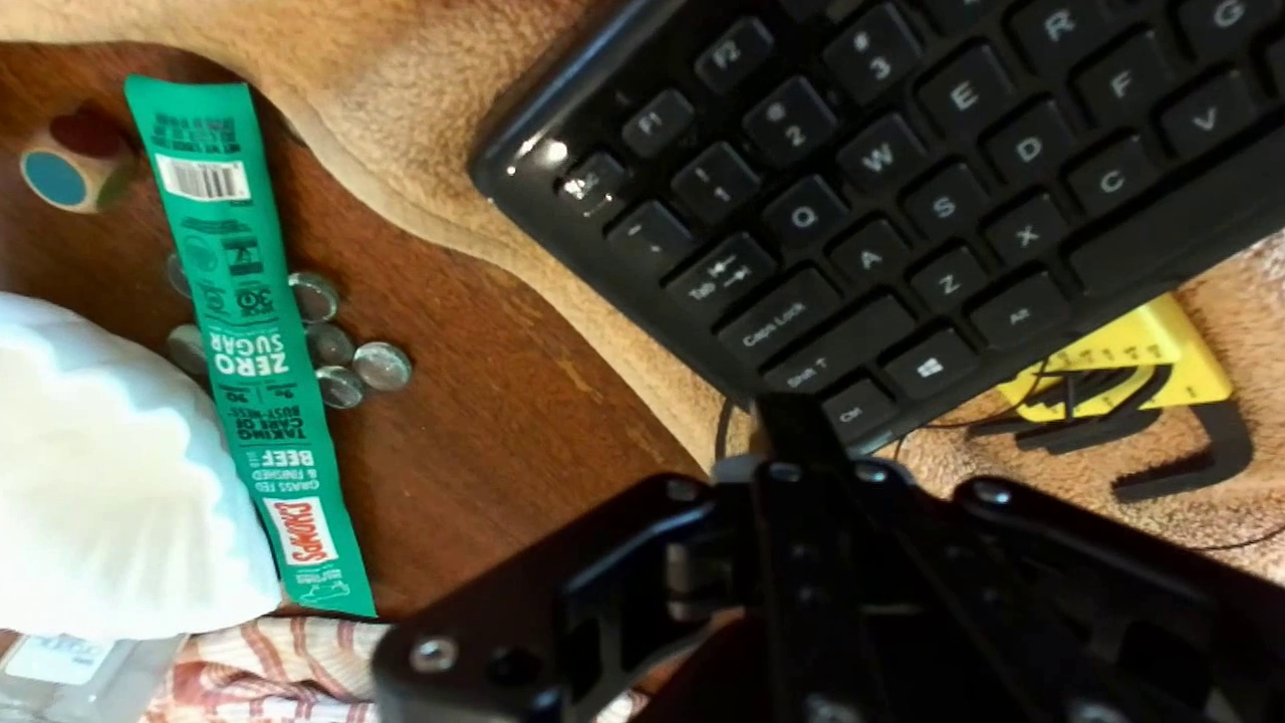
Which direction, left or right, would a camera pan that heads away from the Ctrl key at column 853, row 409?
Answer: left
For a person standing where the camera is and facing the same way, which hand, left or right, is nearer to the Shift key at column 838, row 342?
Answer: right
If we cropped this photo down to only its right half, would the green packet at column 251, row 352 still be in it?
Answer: no
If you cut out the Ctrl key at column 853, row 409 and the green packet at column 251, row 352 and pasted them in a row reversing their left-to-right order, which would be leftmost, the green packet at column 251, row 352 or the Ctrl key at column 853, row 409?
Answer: the Ctrl key
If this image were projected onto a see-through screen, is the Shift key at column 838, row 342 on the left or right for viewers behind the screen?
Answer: left
